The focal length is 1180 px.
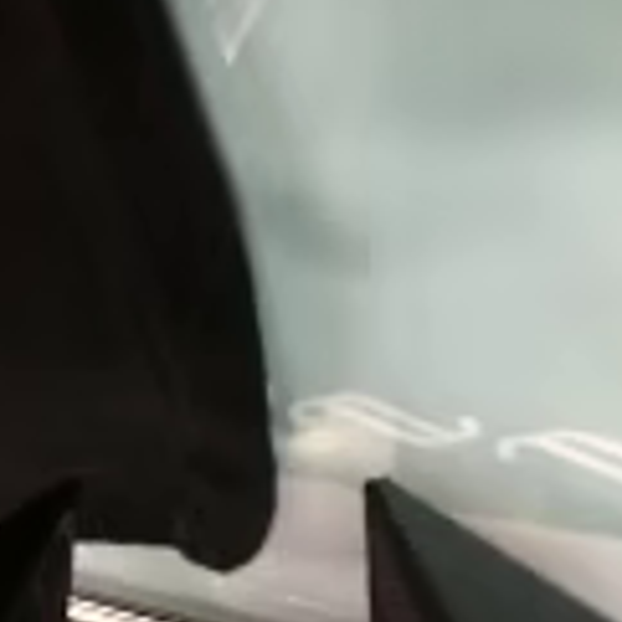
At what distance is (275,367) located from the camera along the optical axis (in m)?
0.233

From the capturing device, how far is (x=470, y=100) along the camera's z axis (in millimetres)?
171

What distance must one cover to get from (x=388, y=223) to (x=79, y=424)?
11.5 cm

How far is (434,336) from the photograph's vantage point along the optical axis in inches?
8.22

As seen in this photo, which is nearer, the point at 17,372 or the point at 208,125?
the point at 208,125

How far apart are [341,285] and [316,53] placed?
48 mm

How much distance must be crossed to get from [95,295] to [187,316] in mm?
21

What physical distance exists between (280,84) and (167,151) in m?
0.028

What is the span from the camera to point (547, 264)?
18.8 cm

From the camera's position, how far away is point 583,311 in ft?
0.630

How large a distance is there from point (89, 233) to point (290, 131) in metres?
0.055

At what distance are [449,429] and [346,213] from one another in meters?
0.053

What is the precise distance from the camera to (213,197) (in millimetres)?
204

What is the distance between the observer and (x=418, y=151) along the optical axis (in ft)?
0.592

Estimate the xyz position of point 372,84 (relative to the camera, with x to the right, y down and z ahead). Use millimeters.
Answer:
(9, -33, 175)

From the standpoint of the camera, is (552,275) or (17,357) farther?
(17,357)

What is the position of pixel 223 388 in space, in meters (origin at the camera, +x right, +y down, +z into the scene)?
(-0.018, 0.016, 0.244)

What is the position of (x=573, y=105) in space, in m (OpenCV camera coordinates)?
(0.036, -0.028, 0.165)

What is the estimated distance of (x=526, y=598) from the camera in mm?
149

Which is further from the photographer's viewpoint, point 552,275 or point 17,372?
point 17,372

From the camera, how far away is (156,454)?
27.4 cm
